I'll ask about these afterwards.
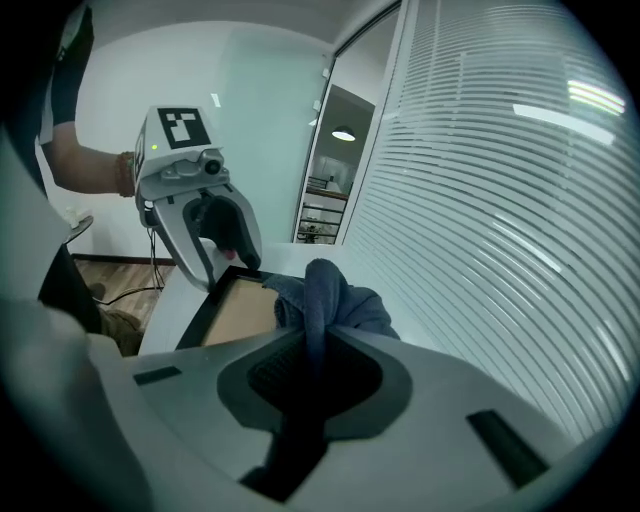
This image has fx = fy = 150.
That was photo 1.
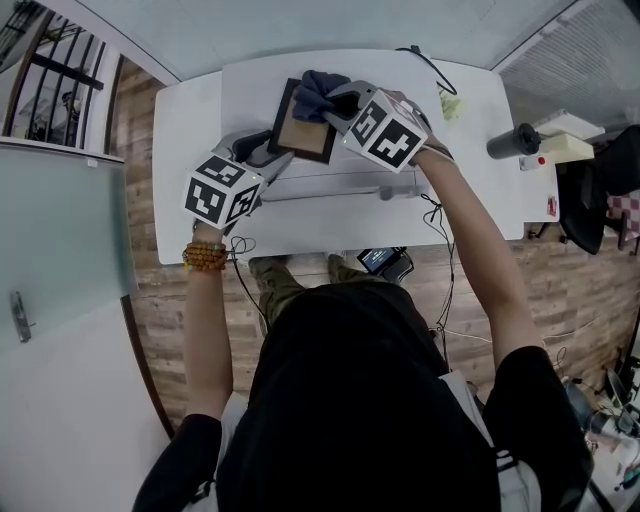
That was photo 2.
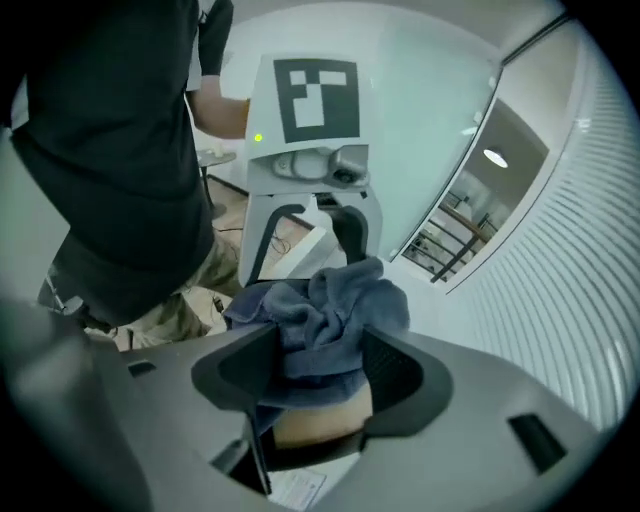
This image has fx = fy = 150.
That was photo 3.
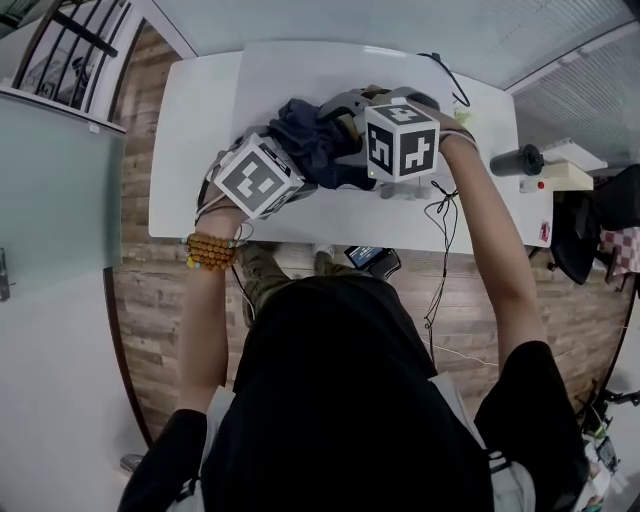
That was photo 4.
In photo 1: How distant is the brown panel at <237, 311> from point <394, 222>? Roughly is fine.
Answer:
Approximately 0.45 metres.
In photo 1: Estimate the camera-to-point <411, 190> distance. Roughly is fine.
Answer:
The camera is 0.37 metres from point <411, 190>.
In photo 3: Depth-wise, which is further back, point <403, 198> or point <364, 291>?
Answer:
Point <403, 198> is deeper.
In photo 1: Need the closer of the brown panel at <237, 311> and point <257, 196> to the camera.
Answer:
That's the brown panel at <237, 311>.
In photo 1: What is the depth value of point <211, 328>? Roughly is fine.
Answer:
Somewhere near 0.10 metres.
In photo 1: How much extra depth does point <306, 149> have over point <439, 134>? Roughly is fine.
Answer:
Point <306, 149> sits 0.90 metres further back.
